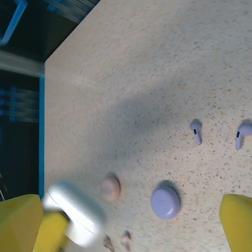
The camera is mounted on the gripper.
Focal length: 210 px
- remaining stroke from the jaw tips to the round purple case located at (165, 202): 15.8 centimeters.
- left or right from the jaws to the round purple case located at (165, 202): Right.
